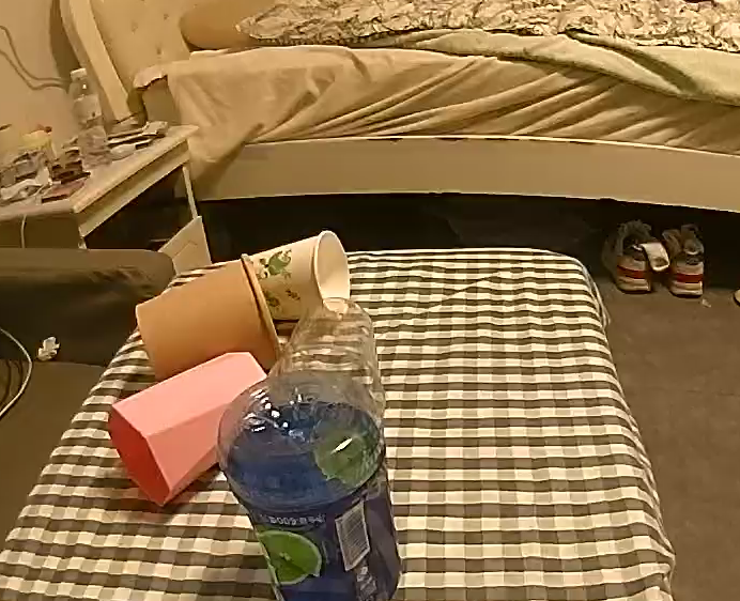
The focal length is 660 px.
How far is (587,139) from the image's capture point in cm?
138.3

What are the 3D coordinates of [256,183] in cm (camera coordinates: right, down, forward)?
(-28.4, -29.5, 161.0)

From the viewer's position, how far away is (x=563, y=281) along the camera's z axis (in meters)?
0.56

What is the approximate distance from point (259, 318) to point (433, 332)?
144mm

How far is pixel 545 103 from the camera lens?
1.38 metres

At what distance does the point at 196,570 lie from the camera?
33.1cm

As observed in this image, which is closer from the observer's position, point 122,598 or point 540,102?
point 122,598

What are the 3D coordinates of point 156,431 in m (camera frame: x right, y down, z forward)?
(-0.121, 0.069, 0.351)

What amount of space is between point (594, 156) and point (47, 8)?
1388 mm

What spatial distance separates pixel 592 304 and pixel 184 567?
0.37 metres

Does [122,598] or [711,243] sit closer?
[122,598]

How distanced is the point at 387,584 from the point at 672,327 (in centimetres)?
128.0

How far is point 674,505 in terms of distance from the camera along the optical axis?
3.087ft

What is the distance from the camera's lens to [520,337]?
1.614 feet

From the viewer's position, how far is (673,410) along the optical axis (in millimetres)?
1144

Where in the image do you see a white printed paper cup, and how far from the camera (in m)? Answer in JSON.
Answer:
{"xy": [304, 273], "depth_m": 0.502}

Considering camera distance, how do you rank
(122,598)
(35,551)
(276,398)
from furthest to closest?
(35,551) > (122,598) > (276,398)

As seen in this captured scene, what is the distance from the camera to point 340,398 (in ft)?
0.90
